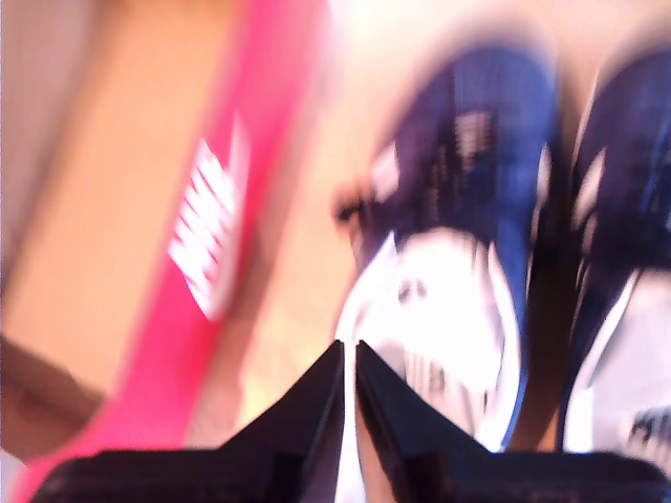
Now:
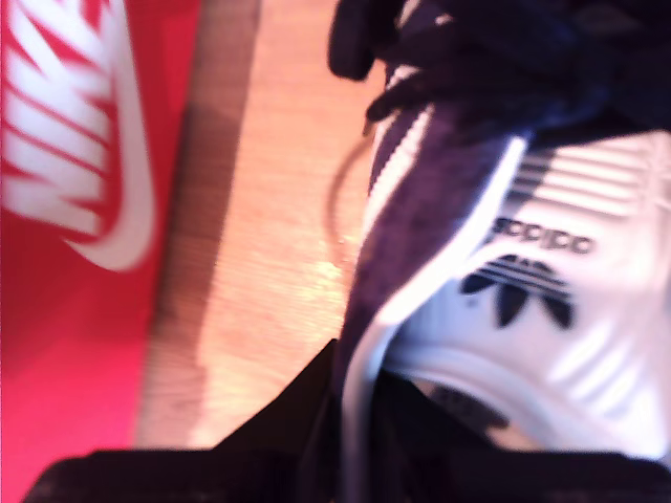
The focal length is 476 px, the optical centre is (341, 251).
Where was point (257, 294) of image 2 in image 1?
[280, 333]
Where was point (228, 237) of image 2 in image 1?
[265, 297]
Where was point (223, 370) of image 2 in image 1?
[252, 387]
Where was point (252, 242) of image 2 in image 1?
[280, 299]
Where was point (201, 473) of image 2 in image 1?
on the gripper
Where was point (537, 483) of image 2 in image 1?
on the gripper
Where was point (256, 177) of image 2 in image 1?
[286, 260]
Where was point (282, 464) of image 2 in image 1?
on the gripper
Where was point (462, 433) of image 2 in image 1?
on the gripper
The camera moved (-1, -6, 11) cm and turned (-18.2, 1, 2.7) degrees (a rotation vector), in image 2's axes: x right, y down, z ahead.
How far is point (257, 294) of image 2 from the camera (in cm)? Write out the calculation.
Match in image 1: (280, 333)
Lens distortion: small
With the camera's turn undone = (280, 333) rotated by (18.2, -1, -2.7) degrees = (272, 184)
Parallax in y = 184 - 294 = -110 px
Pixels from centre = 184 - 251 = -67 px
Depth = (focal length × move down - pixels from centre × move ahead) / parallax = (476 × (-6) - (-67) × 11) / (-110) = (-2856 - (-737)) / (-110) = -2119 / (-110) = 19.3 cm
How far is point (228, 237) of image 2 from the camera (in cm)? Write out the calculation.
Match in image 1: (265, 297)
Lens distortion: small
With the camera's turn undone = (265, 297) rotated by (18.2, -1, -2.7) degrees = (254, 148)
Parallax in y = 148 - 237 = -89 px
Pixels from centre = 148 - 251 = -103 px
Depth = (focal length × move down - pixels from centre × move ahead) / parallax = (476 × (-6) - (-103) × 11) / (-89) = (-2856 - (-1133)) / (-89) = -1723 / (-89) = 19.4 cm
